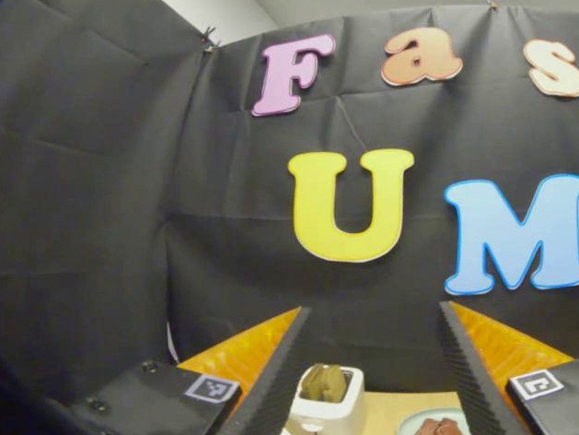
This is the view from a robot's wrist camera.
What's the depth of the point at (405, 76) in this frame? A rough figure will do.
69 cm

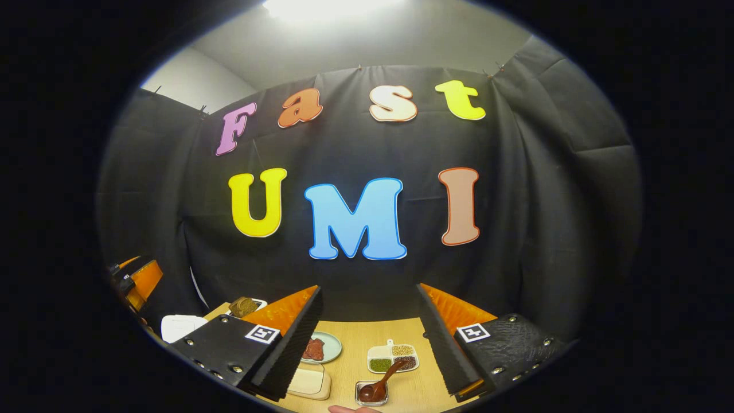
What's the depth of the point at (394, 97) in this frame? A rough figure will do.
61 cm

